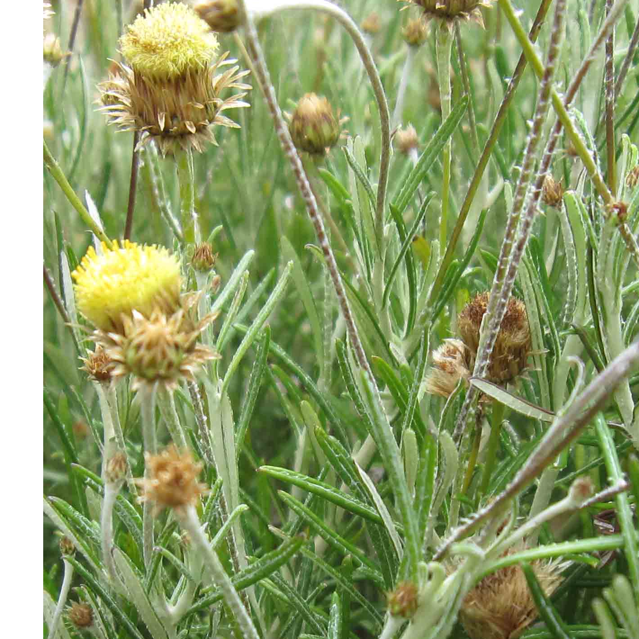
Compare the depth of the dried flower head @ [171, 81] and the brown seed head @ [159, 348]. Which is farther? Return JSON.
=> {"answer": "dried flower head"}
